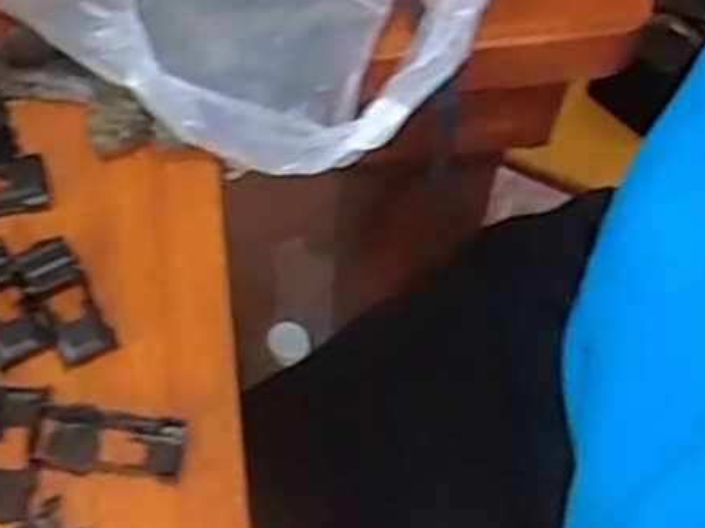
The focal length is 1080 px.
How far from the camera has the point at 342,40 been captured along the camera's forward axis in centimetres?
45.2

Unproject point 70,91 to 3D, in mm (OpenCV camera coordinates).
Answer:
(-123, -75, 462)

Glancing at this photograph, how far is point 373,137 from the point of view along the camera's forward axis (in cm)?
45.0

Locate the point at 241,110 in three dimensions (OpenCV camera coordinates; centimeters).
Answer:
(-4.5, -6.1, 43.0)

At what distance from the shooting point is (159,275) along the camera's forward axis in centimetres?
42.6

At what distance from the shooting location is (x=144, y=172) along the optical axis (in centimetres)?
45.0

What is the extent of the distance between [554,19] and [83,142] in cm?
21.5

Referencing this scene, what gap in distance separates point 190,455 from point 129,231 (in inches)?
3.97

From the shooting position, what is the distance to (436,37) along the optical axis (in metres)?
0.471

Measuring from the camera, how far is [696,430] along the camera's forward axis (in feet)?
1.097

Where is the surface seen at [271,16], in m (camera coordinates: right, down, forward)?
(-0.034, -0.101, 0.447)

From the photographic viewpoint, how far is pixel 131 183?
448mm

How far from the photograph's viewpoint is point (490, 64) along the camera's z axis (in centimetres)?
50.1

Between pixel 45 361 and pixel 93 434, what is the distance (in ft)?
0.120

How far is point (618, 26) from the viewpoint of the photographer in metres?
0.499
